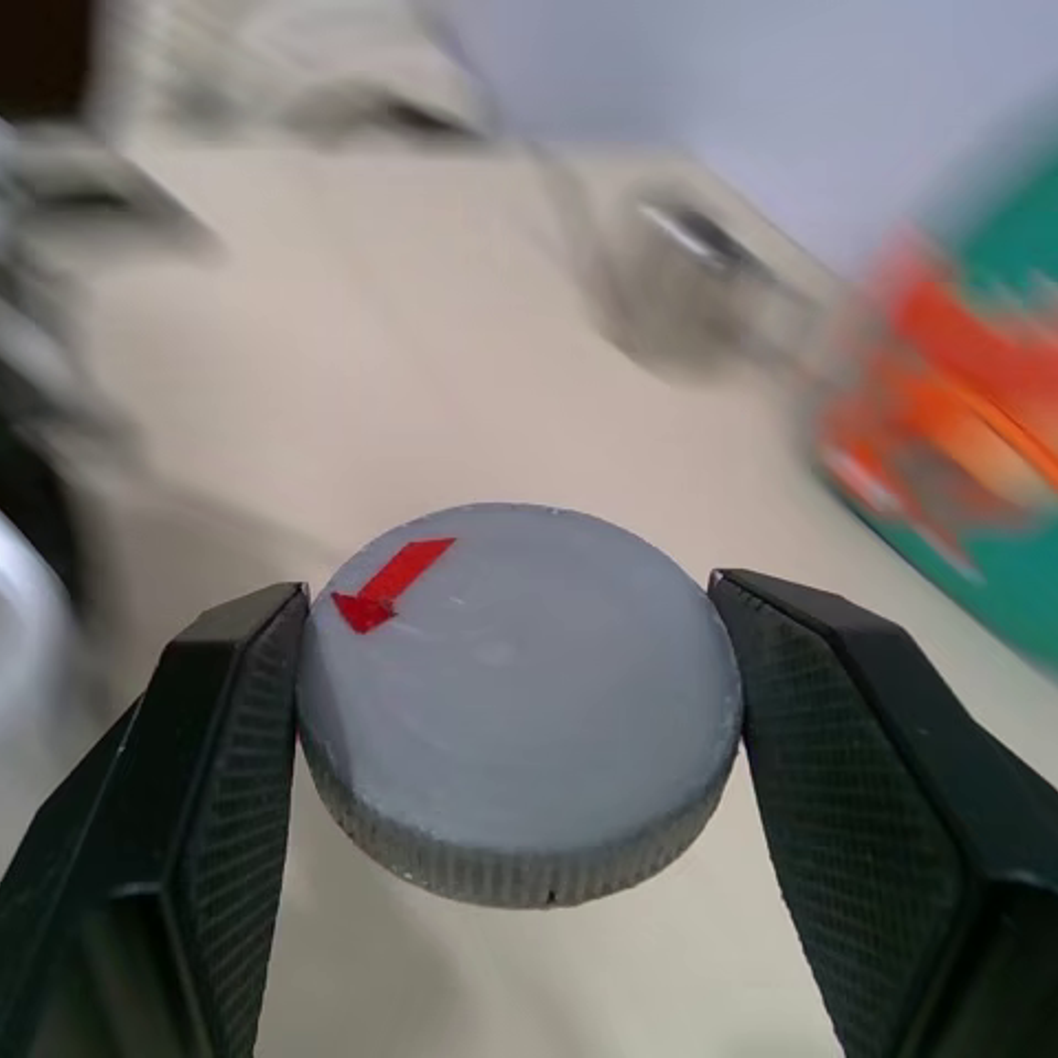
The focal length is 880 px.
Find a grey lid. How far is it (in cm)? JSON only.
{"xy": [519, 739], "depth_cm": 8.5}
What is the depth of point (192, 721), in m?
0.068
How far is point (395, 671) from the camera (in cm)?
9.2
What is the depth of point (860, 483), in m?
0.486
